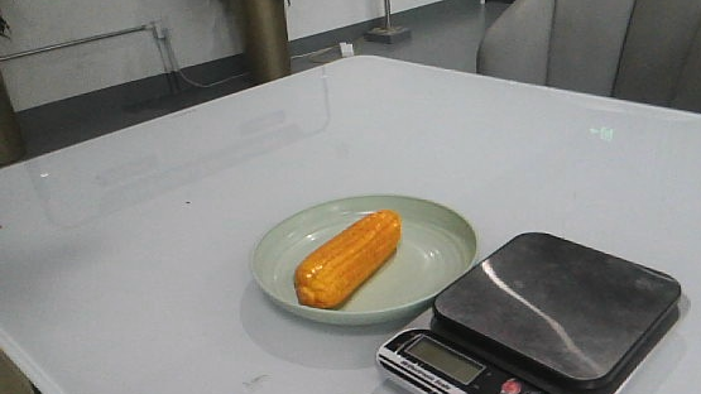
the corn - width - 0.044 metres
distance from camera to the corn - 0.494 metres
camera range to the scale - 0.420 metres
